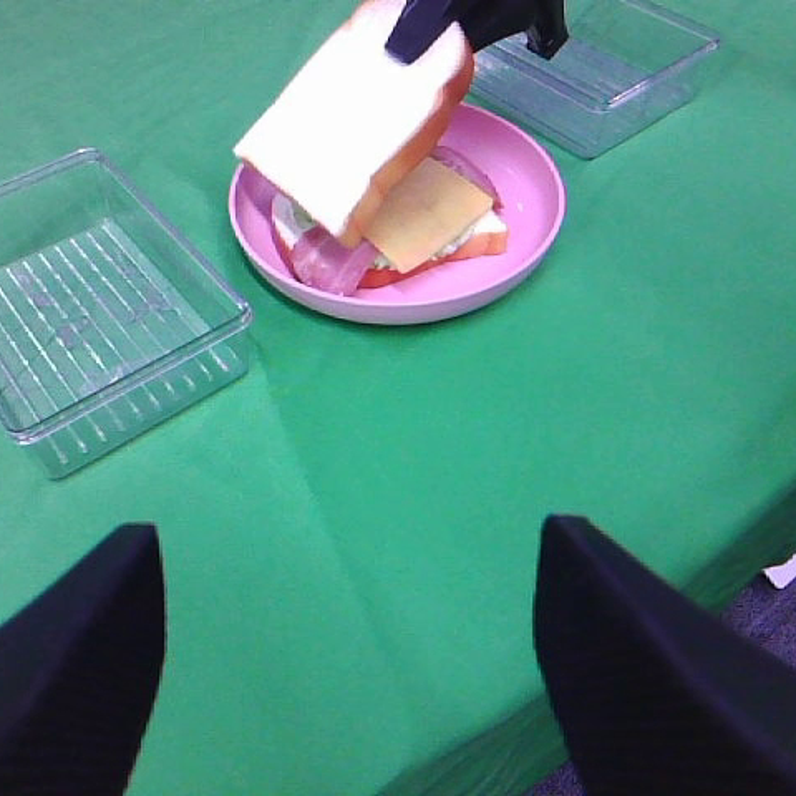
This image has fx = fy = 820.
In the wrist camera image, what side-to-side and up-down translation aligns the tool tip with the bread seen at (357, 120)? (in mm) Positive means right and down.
12, -38
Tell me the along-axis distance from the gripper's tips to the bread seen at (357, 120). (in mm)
351
